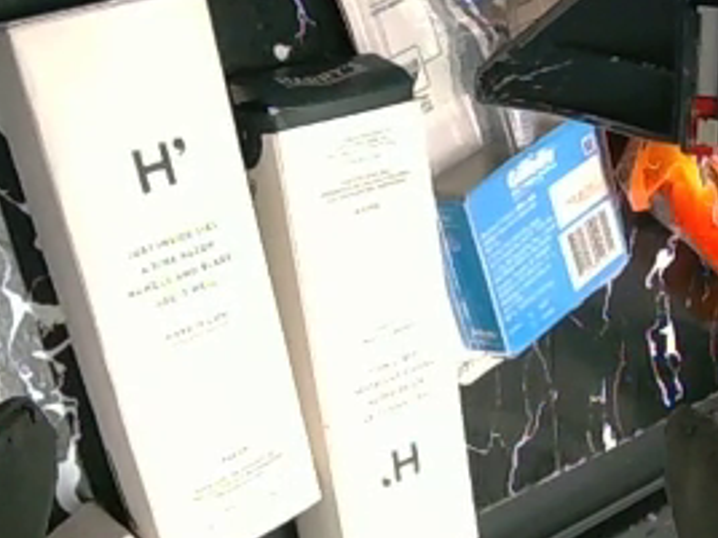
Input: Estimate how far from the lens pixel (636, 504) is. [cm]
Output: approx. 50.0 centimetres
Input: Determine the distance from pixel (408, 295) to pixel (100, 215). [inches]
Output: approx. 4.4 inches
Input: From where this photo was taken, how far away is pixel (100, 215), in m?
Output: approx. 0.281 metres
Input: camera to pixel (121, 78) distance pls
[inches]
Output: approx. 11.0 inches
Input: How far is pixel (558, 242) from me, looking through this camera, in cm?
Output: approx. 40.4 centimetres
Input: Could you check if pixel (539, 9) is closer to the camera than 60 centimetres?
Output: yep
